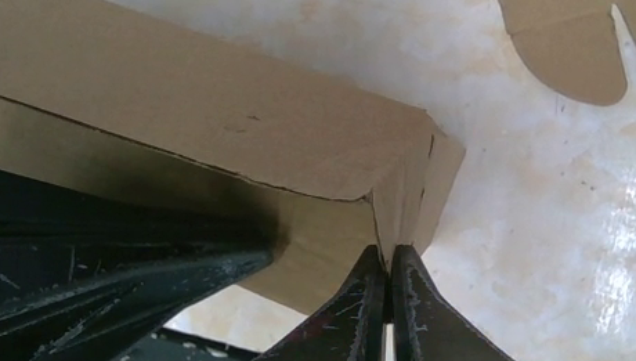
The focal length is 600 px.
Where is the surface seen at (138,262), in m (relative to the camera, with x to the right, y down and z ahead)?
(-0.040, 0.018, 0.143)

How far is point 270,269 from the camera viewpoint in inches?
7.21

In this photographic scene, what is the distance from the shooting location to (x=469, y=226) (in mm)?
334

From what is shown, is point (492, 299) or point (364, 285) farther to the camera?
point (492, 299)

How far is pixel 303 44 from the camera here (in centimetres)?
36.0

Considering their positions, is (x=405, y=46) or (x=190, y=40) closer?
(x=190, y=40)

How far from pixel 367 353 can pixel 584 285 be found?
27.7 cm

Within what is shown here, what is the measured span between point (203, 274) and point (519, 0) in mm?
250

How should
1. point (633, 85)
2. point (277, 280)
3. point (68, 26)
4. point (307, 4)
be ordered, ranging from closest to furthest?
point (68, 26) < point (277, 280) < point (633, 85) < point (307, 4)

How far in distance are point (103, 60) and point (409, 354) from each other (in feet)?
0.359

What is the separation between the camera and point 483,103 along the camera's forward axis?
13.03 inches

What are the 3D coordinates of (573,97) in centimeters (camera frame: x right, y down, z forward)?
(14.1, -4.6, 31.4)

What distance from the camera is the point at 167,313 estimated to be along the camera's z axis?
16.6 cm

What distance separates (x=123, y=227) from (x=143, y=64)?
0.041 m

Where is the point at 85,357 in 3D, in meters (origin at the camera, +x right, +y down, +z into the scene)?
(-0.058, 0.045, 0.162)

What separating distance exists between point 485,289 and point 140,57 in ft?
0.799

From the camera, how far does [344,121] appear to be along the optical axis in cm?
14.7

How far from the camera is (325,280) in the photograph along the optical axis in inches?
7.04

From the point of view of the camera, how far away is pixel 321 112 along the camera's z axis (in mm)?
148

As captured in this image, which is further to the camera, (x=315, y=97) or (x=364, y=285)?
(x=315, y=97)

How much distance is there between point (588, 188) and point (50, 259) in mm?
276

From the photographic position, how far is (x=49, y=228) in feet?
0.439

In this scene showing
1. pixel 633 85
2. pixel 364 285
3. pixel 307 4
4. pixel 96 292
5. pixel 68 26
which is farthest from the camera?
pixel 307 4
